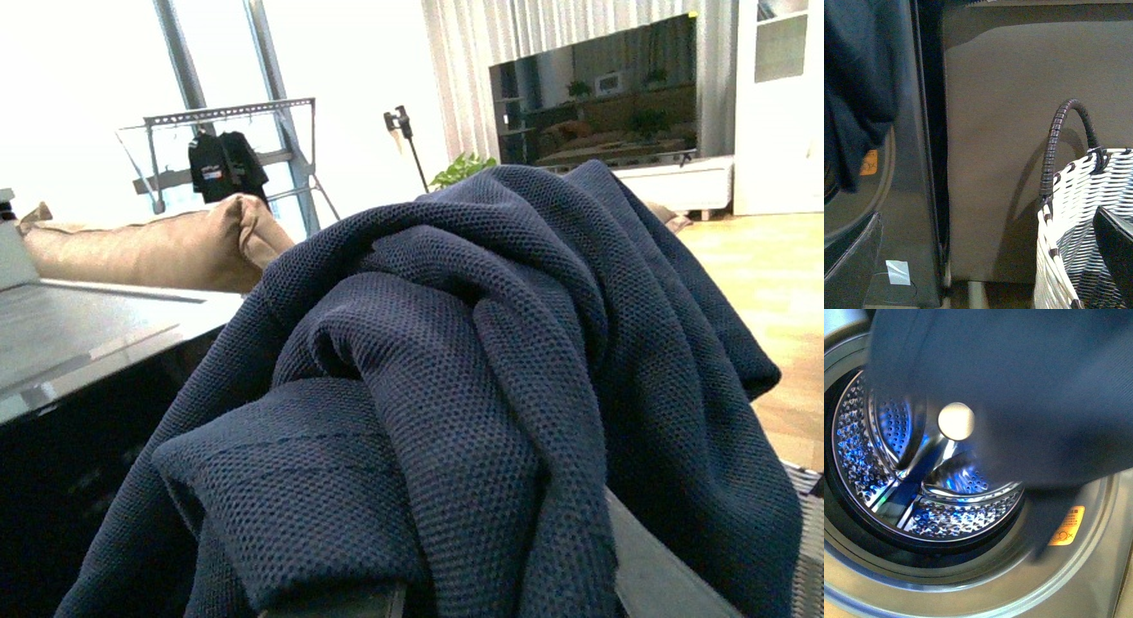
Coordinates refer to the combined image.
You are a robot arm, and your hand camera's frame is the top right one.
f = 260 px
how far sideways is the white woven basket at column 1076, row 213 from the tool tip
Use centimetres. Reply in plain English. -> Something like 13.3 centimeters right.
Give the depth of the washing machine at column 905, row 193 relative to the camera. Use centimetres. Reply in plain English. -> I'd say 36.6 centimeters.
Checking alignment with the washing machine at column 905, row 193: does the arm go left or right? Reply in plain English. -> I'm going with left.
